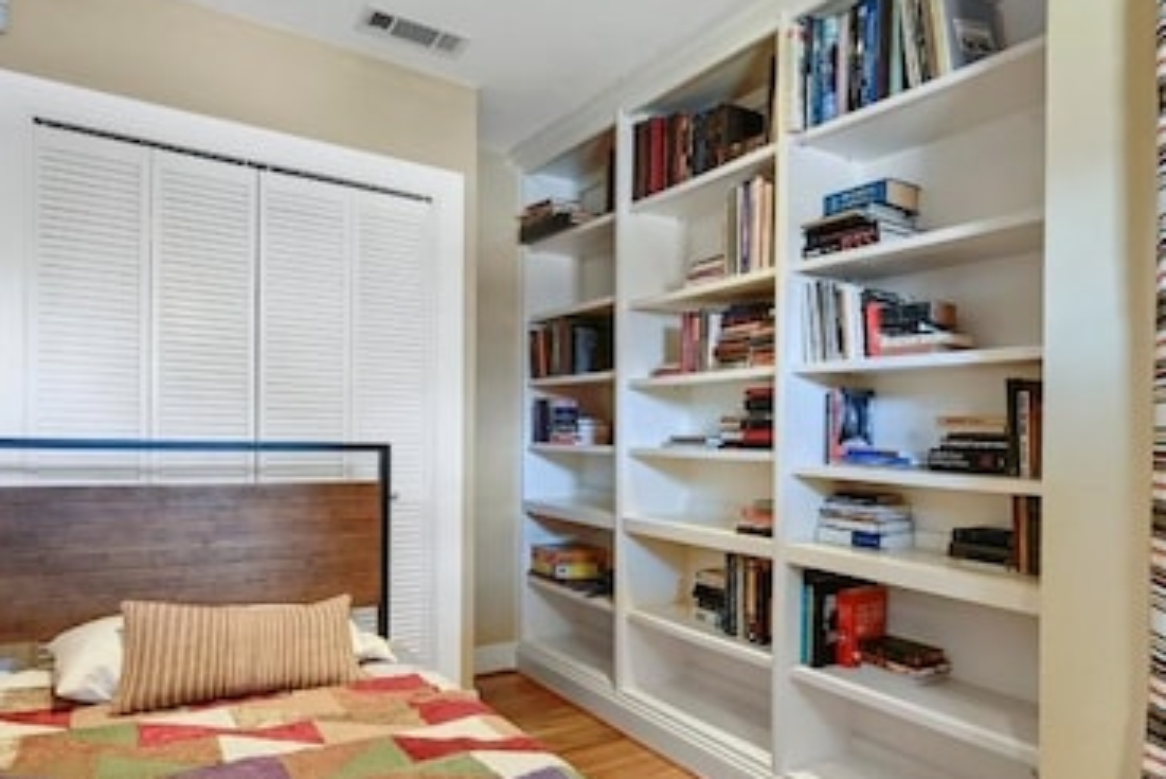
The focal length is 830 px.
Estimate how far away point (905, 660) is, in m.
2.293
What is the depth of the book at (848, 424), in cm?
244.5
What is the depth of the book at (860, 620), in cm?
238.3
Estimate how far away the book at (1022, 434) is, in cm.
190.3
